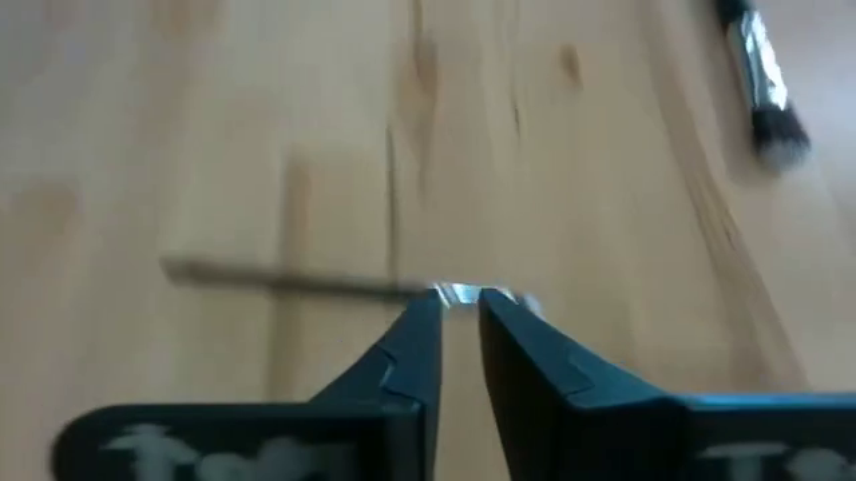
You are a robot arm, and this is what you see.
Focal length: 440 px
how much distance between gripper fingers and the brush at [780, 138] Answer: 156 mm
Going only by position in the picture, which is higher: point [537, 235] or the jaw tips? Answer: point [537, 235]
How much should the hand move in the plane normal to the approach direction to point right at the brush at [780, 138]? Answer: right 130 mm / up 33 mm
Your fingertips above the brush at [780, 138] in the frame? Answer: no
